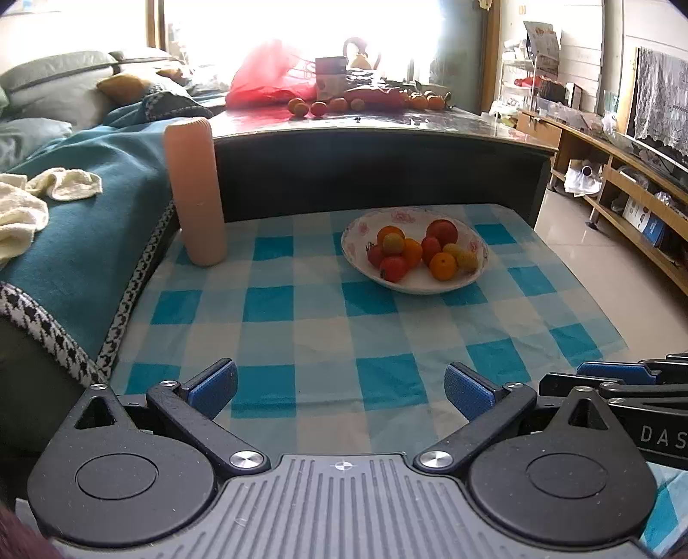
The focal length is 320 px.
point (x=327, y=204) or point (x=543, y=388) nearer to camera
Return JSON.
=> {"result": "point (x=543, y=388)"}
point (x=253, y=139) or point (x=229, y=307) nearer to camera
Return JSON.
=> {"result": "point (x=229, y=307)"}
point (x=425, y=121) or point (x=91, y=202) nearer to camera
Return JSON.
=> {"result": "point (x=91, y=202)"}
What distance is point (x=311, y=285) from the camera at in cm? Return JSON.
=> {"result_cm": 37.6}
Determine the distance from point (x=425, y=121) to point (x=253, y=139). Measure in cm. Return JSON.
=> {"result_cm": 29.4}
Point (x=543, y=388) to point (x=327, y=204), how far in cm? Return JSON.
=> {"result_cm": 41.6}
